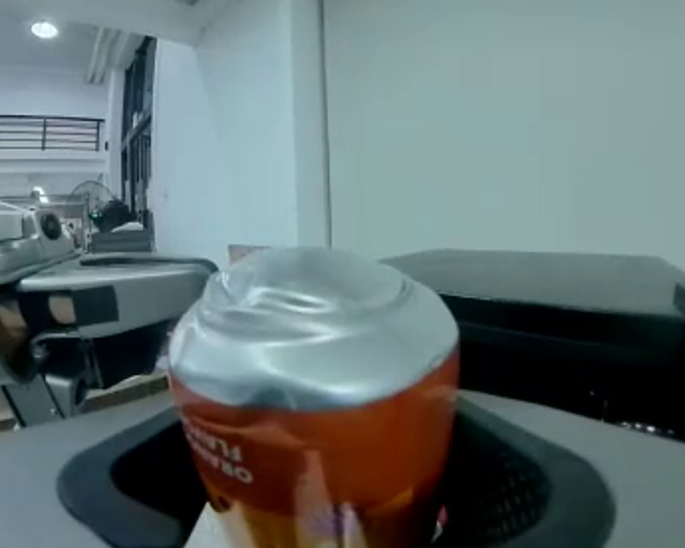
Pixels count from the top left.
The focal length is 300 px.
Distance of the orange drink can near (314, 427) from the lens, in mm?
Roughly 52 millimetres from the viewpoint.

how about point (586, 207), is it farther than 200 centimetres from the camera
Nope

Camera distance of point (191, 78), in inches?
Roughly 74.9 inches from the viewpoint.

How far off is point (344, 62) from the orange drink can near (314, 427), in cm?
I get 160.3 centimetres.

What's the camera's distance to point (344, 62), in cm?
Somewhere near 126.0 centimetres.

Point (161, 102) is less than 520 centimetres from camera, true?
Yep

